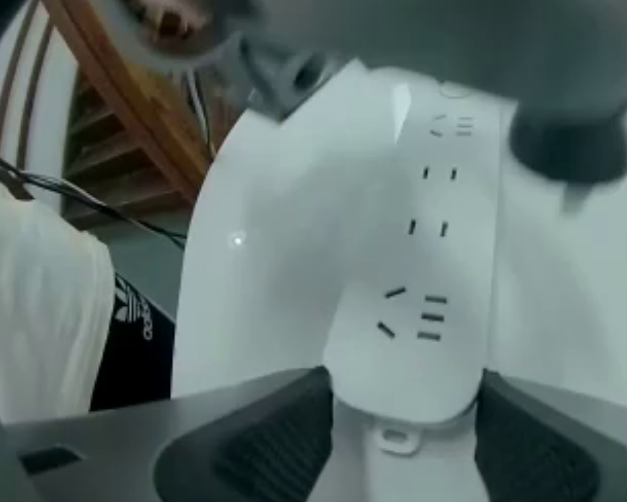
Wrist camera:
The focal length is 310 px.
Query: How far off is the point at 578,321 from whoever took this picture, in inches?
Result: 3.9 in
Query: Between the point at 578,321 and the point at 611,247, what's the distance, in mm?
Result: 45 mm
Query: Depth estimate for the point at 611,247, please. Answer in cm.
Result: 10.3 cm
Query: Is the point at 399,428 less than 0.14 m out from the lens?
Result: yes
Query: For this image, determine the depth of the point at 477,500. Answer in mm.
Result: 86 mm
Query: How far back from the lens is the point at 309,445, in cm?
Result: 7.3 cm
